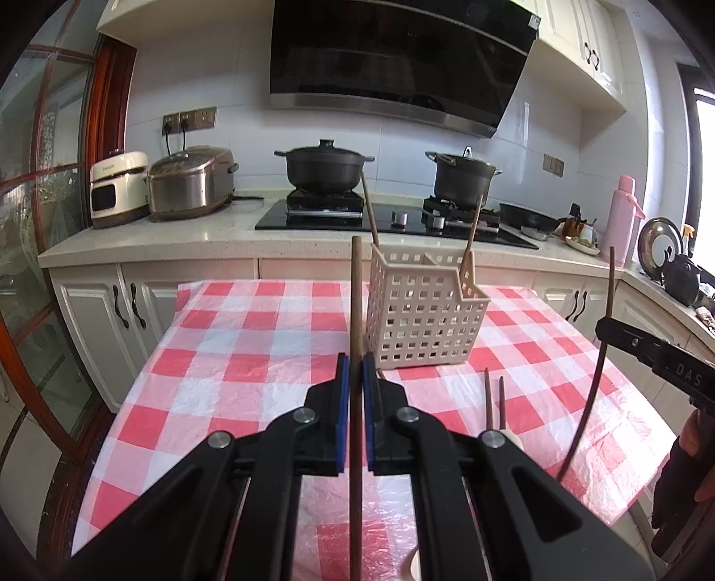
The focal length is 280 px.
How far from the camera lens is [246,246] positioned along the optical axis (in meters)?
0.510

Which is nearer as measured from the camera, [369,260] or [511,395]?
[511,395]

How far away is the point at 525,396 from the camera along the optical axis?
0.305m

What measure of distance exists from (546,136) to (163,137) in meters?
1.822

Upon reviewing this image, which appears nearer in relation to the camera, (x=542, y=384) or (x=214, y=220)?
(x=542, y=384)

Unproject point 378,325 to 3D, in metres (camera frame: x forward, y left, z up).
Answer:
(0.325, -0.026, -0.037)

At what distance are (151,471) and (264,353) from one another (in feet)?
0.727

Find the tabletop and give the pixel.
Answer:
(250,358)

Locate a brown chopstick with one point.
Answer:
(355, 291)

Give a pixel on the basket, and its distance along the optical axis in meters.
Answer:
[425, 313], 0.313 meters

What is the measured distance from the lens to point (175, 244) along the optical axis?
481 millimetres

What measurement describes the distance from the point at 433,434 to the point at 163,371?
0.364 m

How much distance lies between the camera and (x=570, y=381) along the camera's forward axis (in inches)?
12.80

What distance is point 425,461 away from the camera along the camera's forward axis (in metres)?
0.056

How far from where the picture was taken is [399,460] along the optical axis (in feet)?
0.205

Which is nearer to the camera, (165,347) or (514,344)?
(165,347)

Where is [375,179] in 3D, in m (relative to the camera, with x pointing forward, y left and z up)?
(1.051, -0.076, 0.463)

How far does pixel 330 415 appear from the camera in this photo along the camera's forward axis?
0.256 ft

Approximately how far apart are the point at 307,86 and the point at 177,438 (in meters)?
1.003

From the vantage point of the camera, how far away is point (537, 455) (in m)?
0.219
